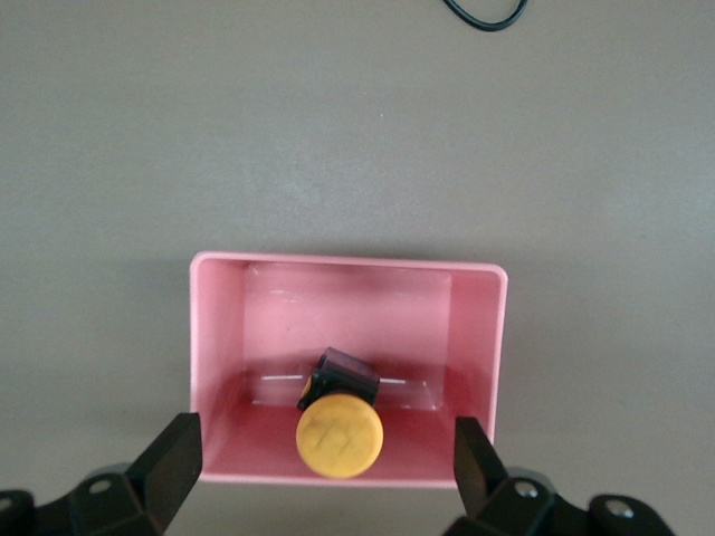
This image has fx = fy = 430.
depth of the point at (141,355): 26.8 cm
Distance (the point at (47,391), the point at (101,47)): 21.1 cm
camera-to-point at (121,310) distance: 26.4 cm
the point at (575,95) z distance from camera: 26.3 cm
